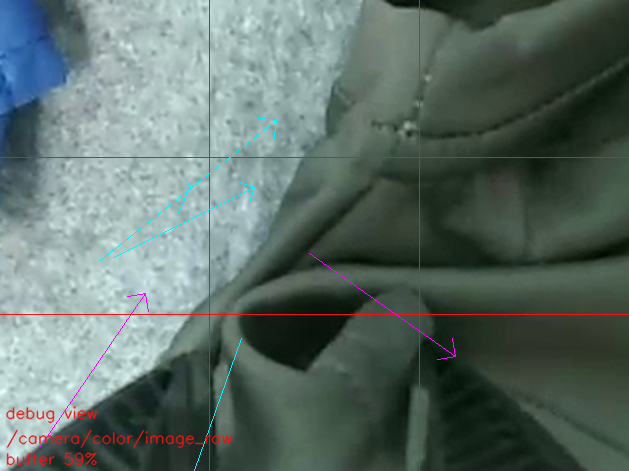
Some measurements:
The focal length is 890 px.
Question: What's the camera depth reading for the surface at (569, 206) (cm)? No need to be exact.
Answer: About 15 centimetres.

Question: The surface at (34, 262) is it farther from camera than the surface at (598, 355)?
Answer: Yes.

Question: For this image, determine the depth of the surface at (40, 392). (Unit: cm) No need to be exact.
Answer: About 18 centimetres.

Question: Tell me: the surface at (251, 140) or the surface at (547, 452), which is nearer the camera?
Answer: The surface at (547, 452).

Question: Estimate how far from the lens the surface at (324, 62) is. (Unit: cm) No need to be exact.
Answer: About 17 centimetres.

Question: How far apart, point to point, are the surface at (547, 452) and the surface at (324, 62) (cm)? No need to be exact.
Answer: About 9 centimetres.

